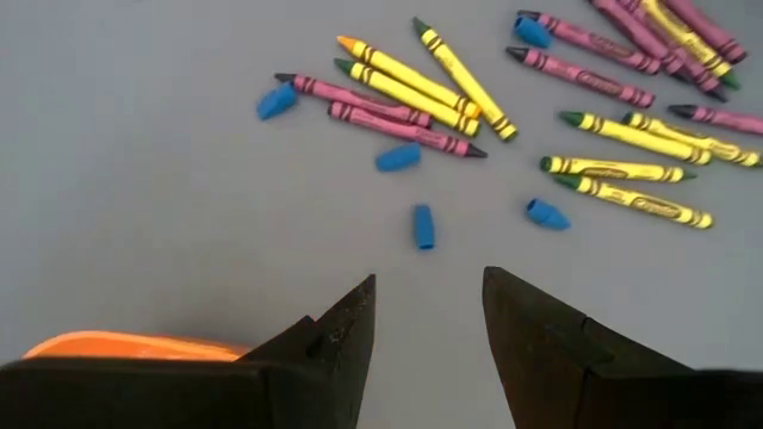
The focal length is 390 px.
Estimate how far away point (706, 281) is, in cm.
21.9
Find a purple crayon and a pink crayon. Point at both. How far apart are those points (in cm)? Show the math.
Purple crayon: pixel (531, 57), depth ≈ 22.3 cm
Pink crayon: pixel (342, 112), depth ≈ 21.2 cm
Gap across the image ≈ 11.4 cm
Depth gap = 22.3 - 21.2 = 1.1 cm
Total distance = √(gap across the image² + depth gap²) = √(11.4² + 1.1²) = 11.5 cm
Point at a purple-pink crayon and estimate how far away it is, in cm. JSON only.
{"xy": [717, 36], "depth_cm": 23.4}
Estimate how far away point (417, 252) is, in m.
0.21
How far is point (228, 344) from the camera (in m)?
0.20
